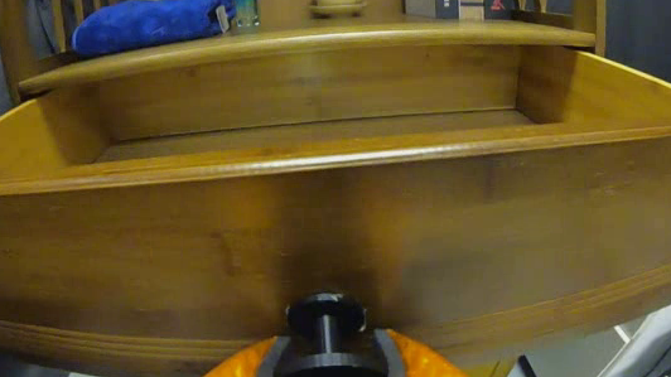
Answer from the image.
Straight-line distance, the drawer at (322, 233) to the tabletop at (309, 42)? 22.9cm.
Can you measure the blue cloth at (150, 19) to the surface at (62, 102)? 14.1cm.
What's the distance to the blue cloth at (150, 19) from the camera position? 38.0cm.
